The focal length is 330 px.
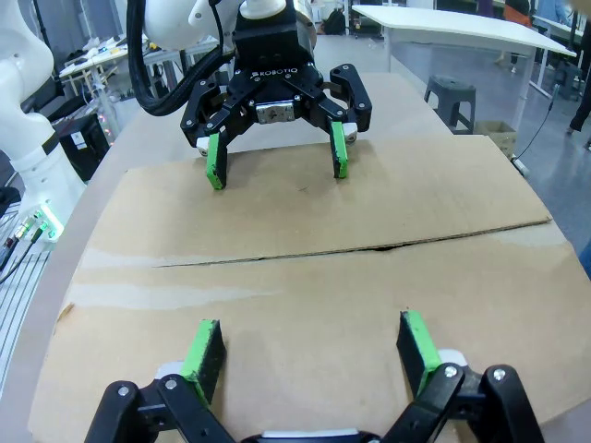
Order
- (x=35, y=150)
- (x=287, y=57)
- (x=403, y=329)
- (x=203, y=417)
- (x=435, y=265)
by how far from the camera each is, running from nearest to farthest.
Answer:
(x=203, y=417) → (x=403, y=329) → (x=435, y=265) → (x=287, y=57) → (x=35, y=150)

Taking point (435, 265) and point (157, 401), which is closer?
point (157, 401)

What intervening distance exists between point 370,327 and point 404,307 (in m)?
0.02

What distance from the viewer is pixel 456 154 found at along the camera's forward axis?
0.26 metres

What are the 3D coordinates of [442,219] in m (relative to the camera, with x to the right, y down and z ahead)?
(0.096, -0.006, 0.206)

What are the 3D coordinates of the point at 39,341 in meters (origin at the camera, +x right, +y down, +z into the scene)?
(-0.278, 0.122, 0.270)

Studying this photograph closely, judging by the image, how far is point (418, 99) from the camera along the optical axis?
573 mm

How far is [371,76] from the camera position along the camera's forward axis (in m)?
0.67

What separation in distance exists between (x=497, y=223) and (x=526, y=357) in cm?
10.2

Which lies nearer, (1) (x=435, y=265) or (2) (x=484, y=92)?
(1) (x=435, y=265)

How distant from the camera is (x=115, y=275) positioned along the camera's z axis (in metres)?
0.20

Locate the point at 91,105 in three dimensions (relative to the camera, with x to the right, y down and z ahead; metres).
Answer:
(-1.343, -0.810, 1.802)

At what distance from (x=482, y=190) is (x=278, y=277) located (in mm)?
165

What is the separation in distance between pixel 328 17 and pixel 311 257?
15.344 feet

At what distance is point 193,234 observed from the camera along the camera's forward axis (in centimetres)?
21.7

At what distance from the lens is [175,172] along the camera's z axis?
0.907 feet

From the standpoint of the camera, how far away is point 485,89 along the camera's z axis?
5.938 feet

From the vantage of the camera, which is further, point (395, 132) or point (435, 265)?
point (395, 132)

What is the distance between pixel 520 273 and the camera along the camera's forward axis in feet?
0.52

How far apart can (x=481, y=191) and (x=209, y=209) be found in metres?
0.20

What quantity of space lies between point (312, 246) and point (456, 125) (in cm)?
217.6

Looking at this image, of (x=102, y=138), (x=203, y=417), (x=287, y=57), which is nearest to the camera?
(x=203, y=417)

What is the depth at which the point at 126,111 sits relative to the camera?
1.80 metres
